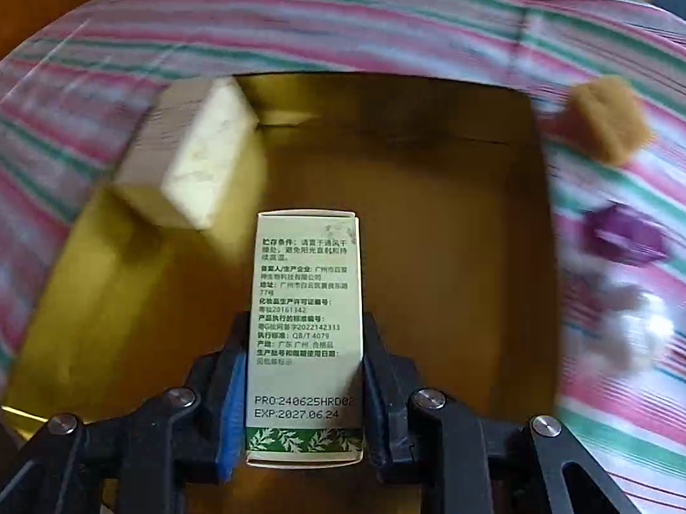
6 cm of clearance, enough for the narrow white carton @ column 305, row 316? yes
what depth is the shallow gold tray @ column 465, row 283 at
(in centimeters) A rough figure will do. Maybe 21 cm.
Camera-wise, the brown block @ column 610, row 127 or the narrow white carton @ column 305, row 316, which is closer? The narrow white carton is closest.
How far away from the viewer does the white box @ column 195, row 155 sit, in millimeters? That's 245 mm.
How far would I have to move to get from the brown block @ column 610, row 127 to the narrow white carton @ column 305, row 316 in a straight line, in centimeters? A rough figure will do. Around 27 cm.
